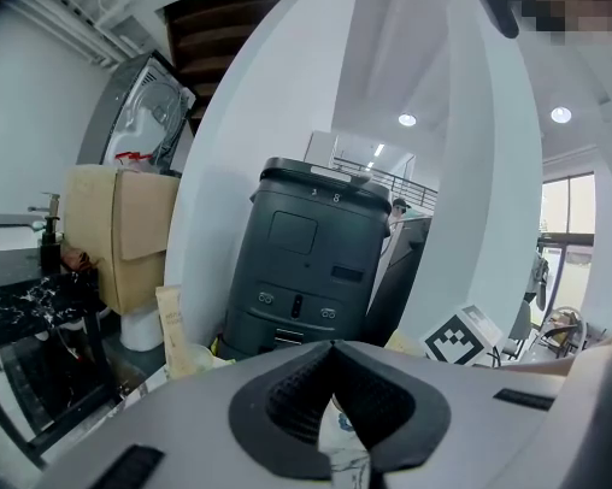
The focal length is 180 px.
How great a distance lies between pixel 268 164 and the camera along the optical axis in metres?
0.60

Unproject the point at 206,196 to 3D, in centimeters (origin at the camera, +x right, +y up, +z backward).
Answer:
(-36.1, 17.2, -62.2)

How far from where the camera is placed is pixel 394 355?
0.07 meters

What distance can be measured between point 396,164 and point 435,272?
20.683 feet

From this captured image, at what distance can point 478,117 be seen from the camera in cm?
30.2

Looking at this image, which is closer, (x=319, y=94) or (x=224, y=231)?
(x=224, y=231)

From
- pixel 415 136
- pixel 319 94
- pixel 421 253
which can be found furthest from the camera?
pixel 415 136

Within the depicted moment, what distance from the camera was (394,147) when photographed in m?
5.15

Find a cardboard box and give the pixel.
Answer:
(127, 235)

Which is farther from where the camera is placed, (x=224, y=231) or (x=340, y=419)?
(x=224, y=231)

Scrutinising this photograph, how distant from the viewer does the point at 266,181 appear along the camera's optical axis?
0.66 metres

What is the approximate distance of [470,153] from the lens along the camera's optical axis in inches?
13.37

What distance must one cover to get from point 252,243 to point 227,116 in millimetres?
473

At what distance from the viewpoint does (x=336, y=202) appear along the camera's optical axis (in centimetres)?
61.2

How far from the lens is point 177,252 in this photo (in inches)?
23.36

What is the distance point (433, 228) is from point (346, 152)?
19.920 feet

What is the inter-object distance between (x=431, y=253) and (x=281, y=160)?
552mm

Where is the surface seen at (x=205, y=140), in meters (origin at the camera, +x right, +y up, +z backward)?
(-0.360, 0.364, -0.563)
